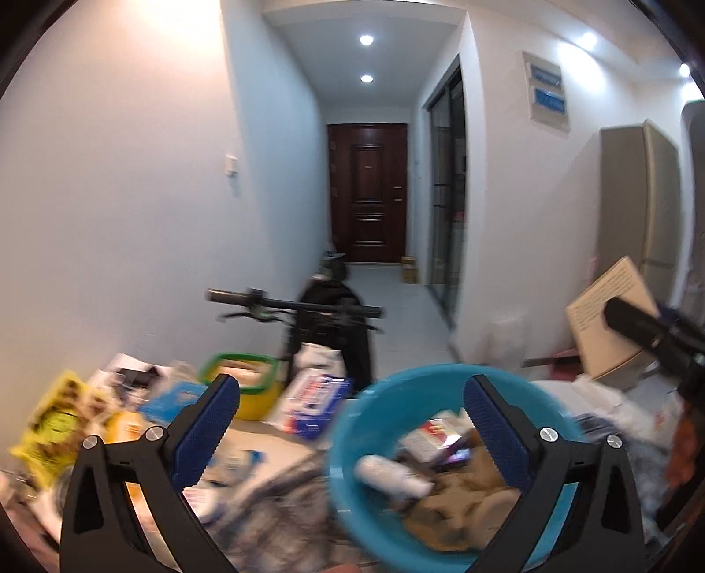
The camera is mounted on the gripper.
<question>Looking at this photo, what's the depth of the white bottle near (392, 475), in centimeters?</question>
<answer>Maybe 26.9 cm.</answer>
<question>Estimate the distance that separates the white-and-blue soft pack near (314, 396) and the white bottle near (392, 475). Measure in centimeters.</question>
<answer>Estimated: 22.3 cm.</answer>
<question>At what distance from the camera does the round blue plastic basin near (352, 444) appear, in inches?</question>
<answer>Its depth is about 12.1 in.</answer>
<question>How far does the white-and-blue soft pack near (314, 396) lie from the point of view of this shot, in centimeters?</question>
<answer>Roughly 45.8 cm.</answer>
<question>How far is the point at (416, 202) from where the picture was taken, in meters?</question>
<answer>Roughly 3.399 m.</answer>
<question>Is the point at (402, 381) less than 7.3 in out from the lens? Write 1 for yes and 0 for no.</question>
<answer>0</answer>
